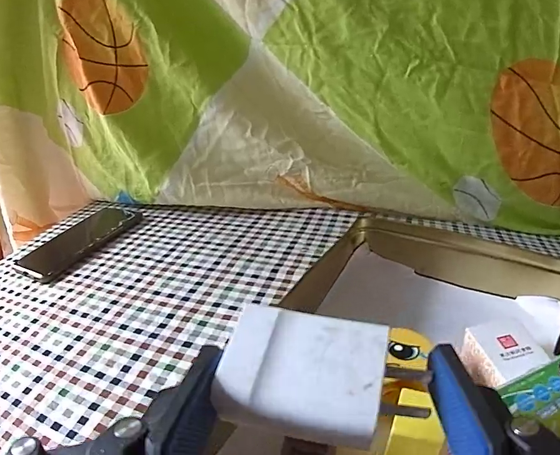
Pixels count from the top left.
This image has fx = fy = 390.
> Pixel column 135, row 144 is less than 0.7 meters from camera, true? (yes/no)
Yes
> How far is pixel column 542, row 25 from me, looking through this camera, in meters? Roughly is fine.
Approximately 0.28 meters
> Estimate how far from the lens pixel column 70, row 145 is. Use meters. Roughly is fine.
Approximately 0.46 meters
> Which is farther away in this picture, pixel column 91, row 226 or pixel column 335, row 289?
Pixel column 91, row 226
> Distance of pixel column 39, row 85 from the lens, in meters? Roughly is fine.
Approximately 0.43 meters
